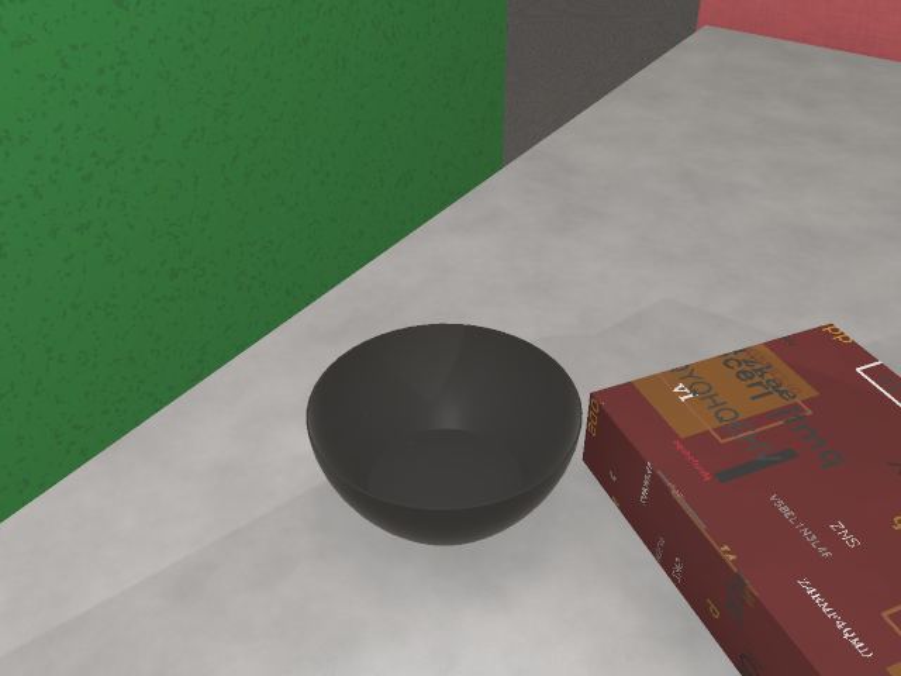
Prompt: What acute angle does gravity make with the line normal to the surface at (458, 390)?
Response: 59 degrees.

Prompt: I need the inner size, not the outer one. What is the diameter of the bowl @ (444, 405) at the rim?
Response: 14.6 cm.

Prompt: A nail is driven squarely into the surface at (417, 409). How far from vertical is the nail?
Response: 55 degrees.

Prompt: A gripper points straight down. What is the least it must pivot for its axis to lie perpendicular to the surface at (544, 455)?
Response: 57 degrees.

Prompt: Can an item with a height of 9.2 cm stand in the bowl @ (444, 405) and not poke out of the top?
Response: Nope.

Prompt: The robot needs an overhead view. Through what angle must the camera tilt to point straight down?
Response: 53 degrees.

